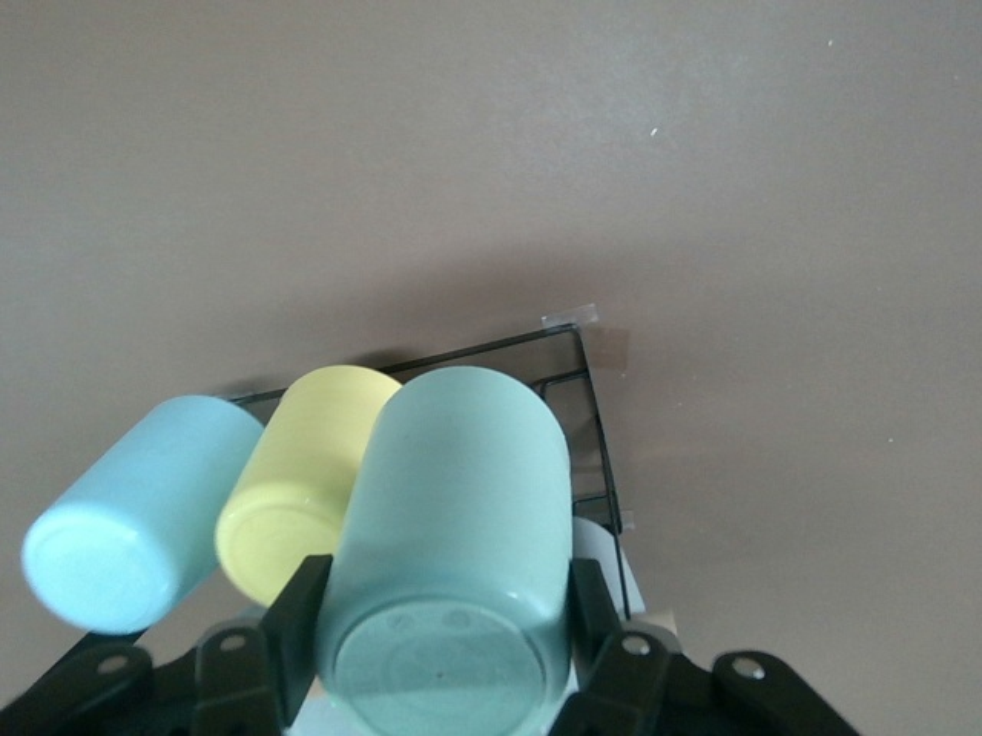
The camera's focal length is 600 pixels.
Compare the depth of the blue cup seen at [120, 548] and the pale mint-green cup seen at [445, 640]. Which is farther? The blue cup.
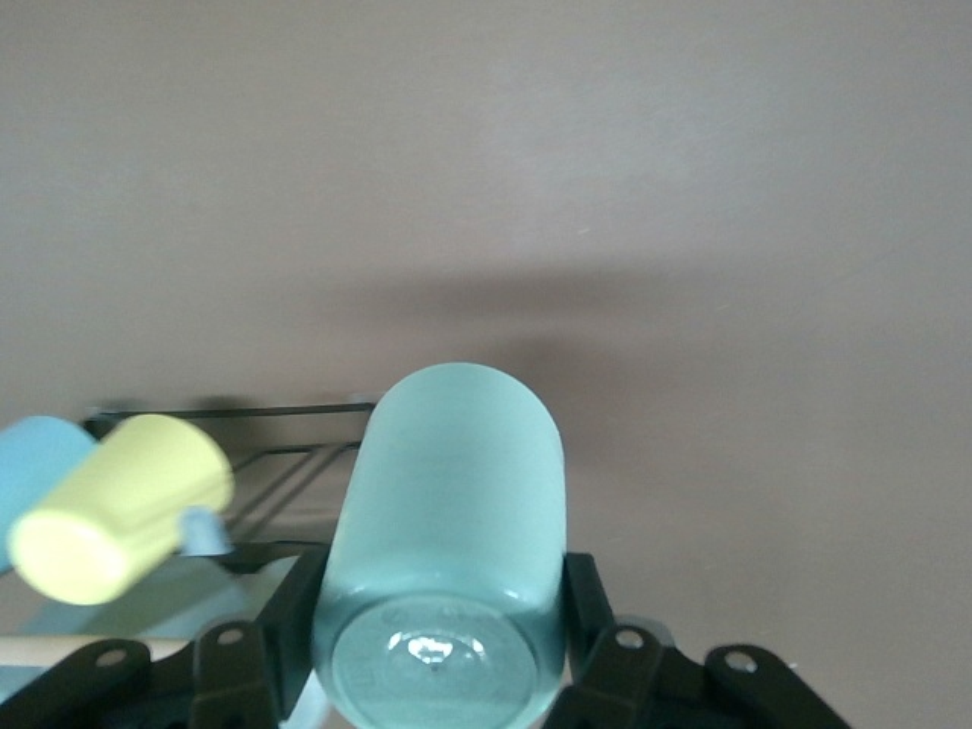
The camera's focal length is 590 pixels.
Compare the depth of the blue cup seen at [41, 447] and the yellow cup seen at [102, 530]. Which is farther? The blue cup.
